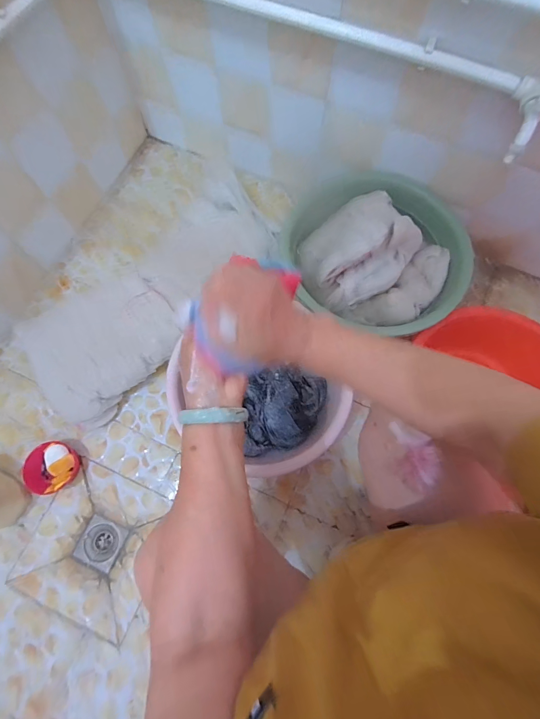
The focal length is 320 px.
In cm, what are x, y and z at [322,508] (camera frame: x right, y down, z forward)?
(12.4, 35.1, 75.8)

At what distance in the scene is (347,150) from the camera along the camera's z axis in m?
0.817

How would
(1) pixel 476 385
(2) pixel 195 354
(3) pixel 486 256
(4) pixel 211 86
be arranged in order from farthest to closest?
1. (3) pixel 486 256
2. (4) pixel 211 86
3. (2) pixel 195 354
4. (1) pixel 476 385

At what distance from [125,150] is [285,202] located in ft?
1.735

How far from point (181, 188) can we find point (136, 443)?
0.782 metres

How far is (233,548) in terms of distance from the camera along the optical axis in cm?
29.3

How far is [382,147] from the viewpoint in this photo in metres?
0.793

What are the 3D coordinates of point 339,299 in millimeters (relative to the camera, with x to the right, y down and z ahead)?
(169, -147, 785)

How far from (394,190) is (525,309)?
0.522 metres

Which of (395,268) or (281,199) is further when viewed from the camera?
(281,199)

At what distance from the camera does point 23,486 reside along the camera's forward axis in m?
0.743

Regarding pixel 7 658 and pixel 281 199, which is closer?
pixel 7 658

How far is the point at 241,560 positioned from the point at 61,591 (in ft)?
2.229

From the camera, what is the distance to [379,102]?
0.709 m

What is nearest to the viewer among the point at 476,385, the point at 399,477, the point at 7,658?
the point at 476,385

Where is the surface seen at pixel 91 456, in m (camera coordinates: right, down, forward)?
(-0.439, 0.238, 0.787)

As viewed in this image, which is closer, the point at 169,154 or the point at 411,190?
the point at 411,190

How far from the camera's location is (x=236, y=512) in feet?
1.015

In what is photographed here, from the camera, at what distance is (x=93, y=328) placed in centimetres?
79.5

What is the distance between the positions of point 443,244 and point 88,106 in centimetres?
101.6

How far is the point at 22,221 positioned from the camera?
0.793 metres

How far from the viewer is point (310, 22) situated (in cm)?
60.0

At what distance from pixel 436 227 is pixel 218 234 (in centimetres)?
57.6
